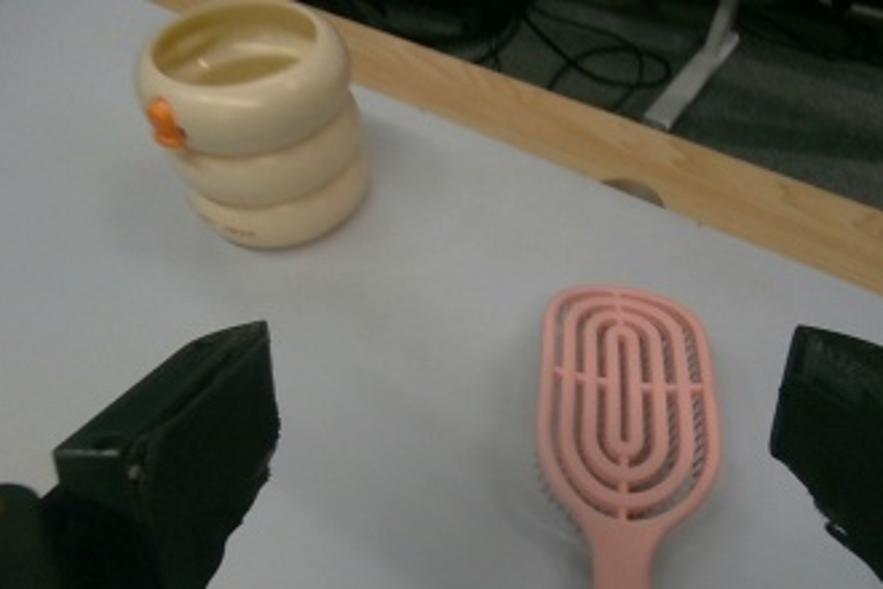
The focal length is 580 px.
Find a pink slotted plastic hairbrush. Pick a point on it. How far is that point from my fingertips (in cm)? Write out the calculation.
Where the fingertips would meet: at (510, 354), depth ≈ 11.2 cm
Pink slotted plastic hairbrush: at (630, 437), depth ≈ 23.1 cm
Forward = object depth − fingertip depth = 23.1 − 11.2 = 11.9 cm
Right of the fingertips ≈ 5.7 cm
Down from the fingertips ≈ 4.0 cm
Straight-line distance = √(forward² + right² + down²) = √(11.9² + 5.7² + 4.0²) = 13.8 cm
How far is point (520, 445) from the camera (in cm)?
26.2
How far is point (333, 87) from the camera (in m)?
0.276
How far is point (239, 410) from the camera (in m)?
0.078
